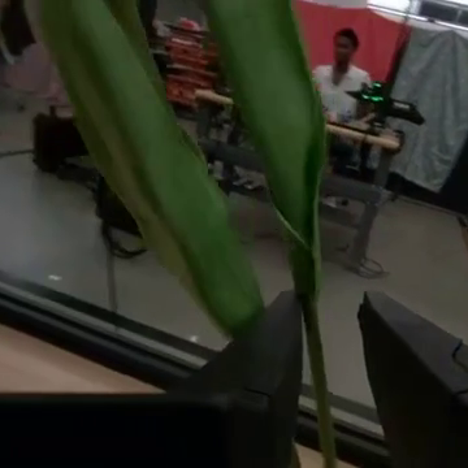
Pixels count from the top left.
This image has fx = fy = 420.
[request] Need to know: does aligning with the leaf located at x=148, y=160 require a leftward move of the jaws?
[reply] Yes.
